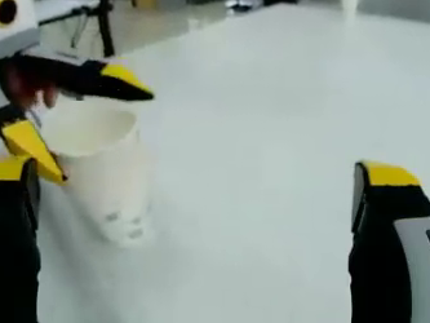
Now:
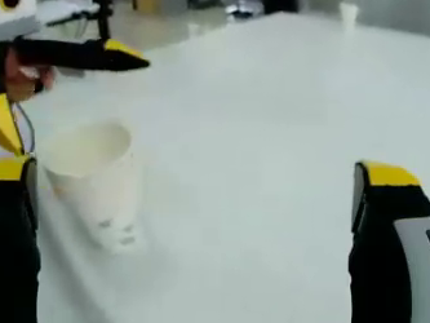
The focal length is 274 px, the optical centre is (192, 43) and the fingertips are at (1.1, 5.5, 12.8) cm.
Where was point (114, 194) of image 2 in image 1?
[120, 184]
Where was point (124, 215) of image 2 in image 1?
[131, 207]
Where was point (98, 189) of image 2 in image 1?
[104, 179]
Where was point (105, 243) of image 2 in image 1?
[112, 237]
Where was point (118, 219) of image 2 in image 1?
[125, 212]
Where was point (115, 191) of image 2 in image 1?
[121, 182]
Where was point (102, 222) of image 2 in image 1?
[109, 215]
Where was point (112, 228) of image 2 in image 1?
[120, 220]
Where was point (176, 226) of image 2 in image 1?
[183, 219]
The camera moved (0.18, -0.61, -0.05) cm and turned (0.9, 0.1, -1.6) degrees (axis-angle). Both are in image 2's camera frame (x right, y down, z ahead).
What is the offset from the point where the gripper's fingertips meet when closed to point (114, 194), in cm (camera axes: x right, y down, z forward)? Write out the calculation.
Match in image 1: (120, 184)
Lens distortion: too large to triangulate
Estimated depth ~ 16.1 cm
Right of the camera ~ -5.4 cm
Down from the camera ~ 10.3 cm
Offset = (right, down, depth) - fingertips = (-5.4, 10.3, 16.1) - (1.1, 5.5, 12.8) = (-6.5, 4.8, 3.3) cm
Between the fingers? no
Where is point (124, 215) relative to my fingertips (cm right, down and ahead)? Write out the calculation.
Match in image 1: (131, 207)
Lens distortion: too large to triangulate
Estimated depth ~ 17.1 cm
Right of the camera ~ -5.1 cm
Down from the camera ~ 12.8 cm
Offset = (right, down, depth) - fingertips = (-5.1, 12.8, 17.1) - (1.1, 5.5, 12.8) = (-6.2, 7.3, 4.3) cm
Between the fingers? no
